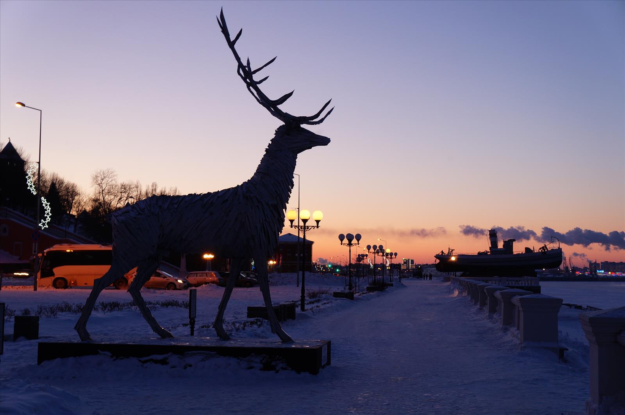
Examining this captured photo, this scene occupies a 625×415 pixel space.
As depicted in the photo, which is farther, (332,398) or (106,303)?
(106,303)

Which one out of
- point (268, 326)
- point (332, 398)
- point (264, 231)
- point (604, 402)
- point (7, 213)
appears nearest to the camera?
point (604, 402)

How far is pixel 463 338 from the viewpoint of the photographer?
42.7ft

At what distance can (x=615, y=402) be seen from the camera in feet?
16.2

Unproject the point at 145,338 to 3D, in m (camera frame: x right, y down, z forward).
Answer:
(-2.81, 2.21, 8.98)

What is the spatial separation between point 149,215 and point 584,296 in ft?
197

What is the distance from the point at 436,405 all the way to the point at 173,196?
5.37 meters

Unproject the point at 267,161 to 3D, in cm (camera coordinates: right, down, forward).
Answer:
(-78, -81, 927)

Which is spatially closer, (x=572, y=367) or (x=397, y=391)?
(x=397, y=391)

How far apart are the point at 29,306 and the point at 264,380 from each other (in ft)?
48.2

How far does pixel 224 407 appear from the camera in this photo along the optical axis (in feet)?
20.6

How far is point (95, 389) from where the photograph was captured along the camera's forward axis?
7.25 meters

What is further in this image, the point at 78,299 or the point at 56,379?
the point at 78,299

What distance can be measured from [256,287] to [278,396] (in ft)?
115

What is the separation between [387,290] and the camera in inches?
1911

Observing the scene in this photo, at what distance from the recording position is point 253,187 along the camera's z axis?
356 inches

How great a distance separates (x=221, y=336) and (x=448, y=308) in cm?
1680

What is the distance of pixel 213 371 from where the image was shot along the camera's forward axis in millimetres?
7934

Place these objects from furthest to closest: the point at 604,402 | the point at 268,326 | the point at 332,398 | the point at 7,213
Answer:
the point at 7,213 > the point at 268,326 > the point at 332,398 > the point at 604,402

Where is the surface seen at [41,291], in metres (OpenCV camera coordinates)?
(-14.91, 4.60, 29.33)

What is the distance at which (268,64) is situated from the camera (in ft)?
30.9

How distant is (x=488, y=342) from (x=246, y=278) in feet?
108

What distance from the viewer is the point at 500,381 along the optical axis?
7.88 meters
